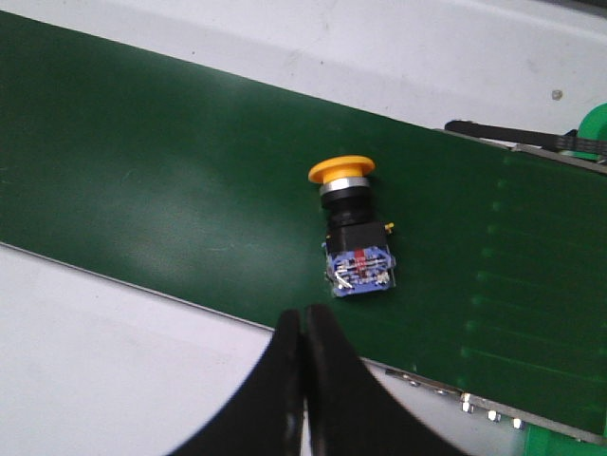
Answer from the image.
**Depth to the spot at pixel (x=239, y=62), please.
A. 60cm B. 38cm C. 95cm**
B

**please estimate depth for the spot at pixel (x=92, y=54)
A. 45cm B. 21cm C. 15cm D. 31cm**
D

**Estimate how far from the lens the spot at pixel (x=285, y=313) is.
A. 6cm B. 3cm C. 2cm D. 11cm**
D

**checking depth order, the spot at pixel (x=467, y=149) or the spot at pixel (x=397, y=86) nearer the camera?
A. the spot at pixel (x=397, y=86) B. the spot at pixel (x=467, y=149)**
B

